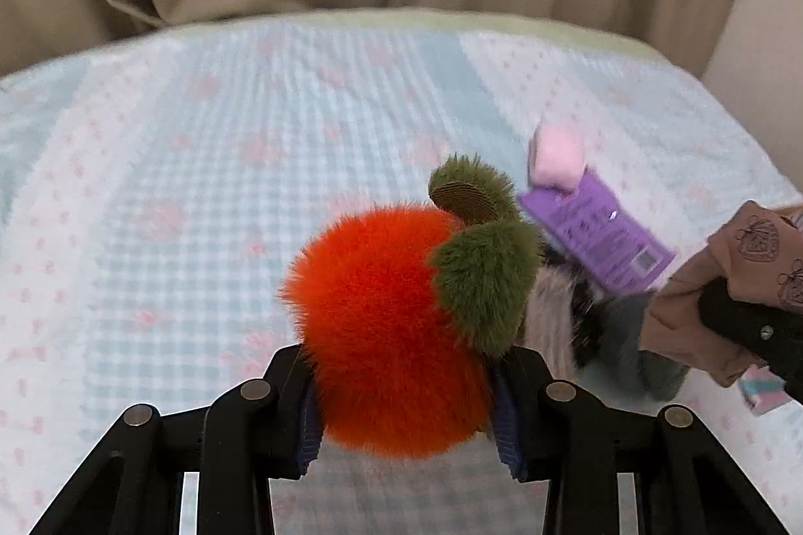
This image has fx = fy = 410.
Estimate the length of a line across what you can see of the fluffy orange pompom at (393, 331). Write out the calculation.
Physical size ≈ 5.9 cm
Edge pixels: (314, 373), (540, 256)
Size in the image = √((540 − 314)² + (373 − 256)²) = 254 px
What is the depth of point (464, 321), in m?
0.085
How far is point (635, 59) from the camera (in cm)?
65.3
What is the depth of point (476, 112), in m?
0.444
